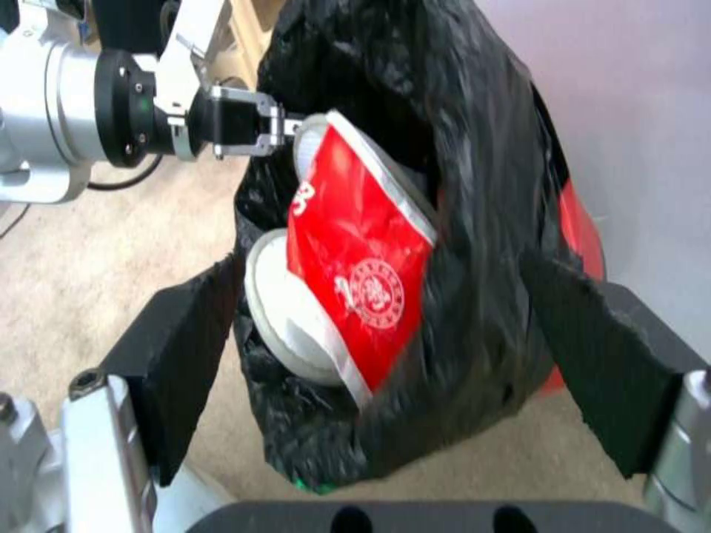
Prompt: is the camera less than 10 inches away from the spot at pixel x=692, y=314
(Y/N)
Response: N.

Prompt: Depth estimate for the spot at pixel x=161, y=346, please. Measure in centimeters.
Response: 7.9

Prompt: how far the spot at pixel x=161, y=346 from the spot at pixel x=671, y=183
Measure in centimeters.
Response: 44.8

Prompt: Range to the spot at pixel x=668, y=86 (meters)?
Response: 0.309

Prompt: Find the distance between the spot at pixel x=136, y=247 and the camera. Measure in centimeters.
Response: 102.0

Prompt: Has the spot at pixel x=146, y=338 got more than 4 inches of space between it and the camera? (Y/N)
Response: N.

